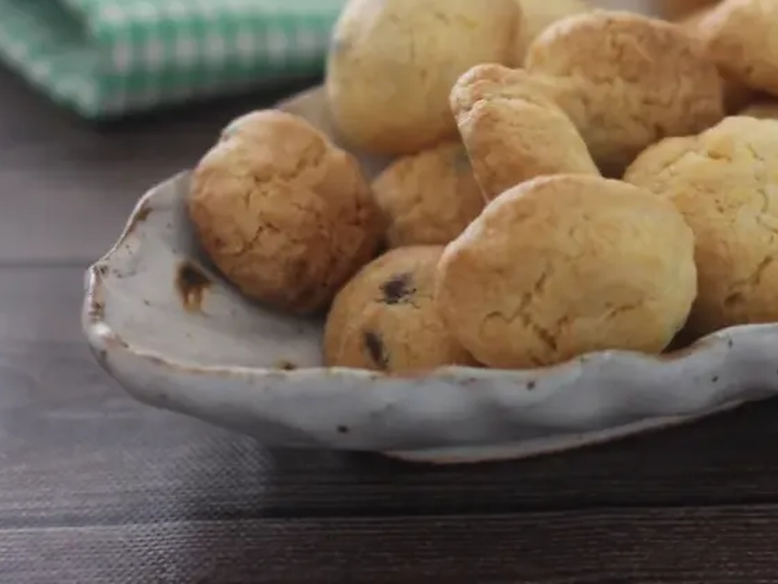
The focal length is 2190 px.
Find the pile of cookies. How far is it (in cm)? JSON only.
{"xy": [732, 115], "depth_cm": 40.4}
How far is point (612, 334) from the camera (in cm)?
34.8
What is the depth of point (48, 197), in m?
0.47
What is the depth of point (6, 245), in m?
0.45
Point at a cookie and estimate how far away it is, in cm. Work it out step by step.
Pixel: (567, 273)
Endpoints: (439, 295), (693, 250)
Apparent size = sqrt((693 - 439)^2 + (295 - 250)^2) = 258 px
True size ≈ 4.1 cm
Depth = focal length * true size / apparent size = 2190 * 4.1 / 258 = 34.8 cm
